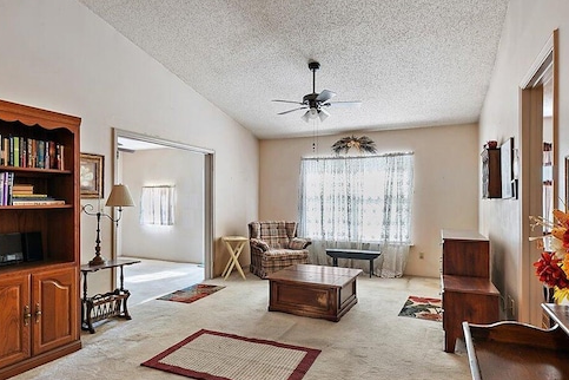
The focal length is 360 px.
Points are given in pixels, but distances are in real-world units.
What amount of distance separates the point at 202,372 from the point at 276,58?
3.51m

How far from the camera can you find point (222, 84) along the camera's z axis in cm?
531

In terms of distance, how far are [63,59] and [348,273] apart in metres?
3.88

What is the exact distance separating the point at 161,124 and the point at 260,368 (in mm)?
3469

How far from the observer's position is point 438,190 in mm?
6152

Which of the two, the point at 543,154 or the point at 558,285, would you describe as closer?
the point at 558,285

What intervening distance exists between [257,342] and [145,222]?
5776 mm

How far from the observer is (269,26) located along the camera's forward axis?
392cm

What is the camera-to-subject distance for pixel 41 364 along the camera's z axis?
281 centimetres

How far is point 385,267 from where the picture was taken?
6252 mm

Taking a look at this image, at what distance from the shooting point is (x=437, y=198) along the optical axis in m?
6.15

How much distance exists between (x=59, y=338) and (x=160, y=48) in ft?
11.2

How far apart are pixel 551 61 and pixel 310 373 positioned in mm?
2595

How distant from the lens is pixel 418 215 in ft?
20.6

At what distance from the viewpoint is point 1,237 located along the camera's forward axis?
2.96 meters

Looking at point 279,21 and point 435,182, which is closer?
point 279,21

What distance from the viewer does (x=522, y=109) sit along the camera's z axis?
277 cm

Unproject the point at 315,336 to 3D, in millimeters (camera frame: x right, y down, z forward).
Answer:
(293, 1402, 3418)

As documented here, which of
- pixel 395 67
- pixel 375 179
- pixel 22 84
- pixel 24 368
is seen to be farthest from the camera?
pixel 375 179

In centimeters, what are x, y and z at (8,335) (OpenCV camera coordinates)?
(-203, 107, 264)

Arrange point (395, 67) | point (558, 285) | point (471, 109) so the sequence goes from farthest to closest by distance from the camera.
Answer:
point (471, 109) > point (395, 67) > point (558, 285)

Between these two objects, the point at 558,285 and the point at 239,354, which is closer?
the point at 558,285

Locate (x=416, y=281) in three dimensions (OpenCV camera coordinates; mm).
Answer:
(2140, 1486, 5845)
